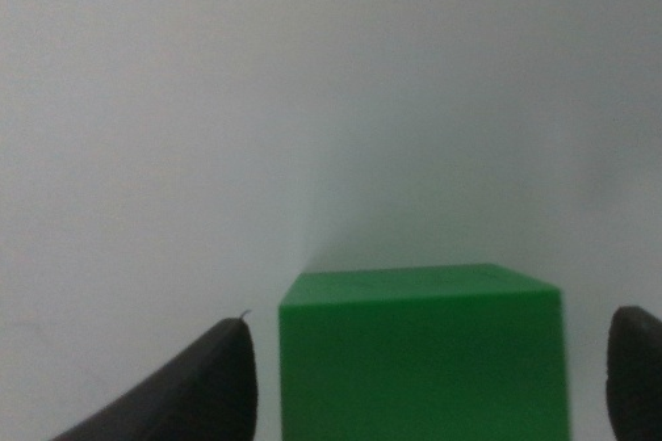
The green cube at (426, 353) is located 8 millimetres from the end effector's fingertips.
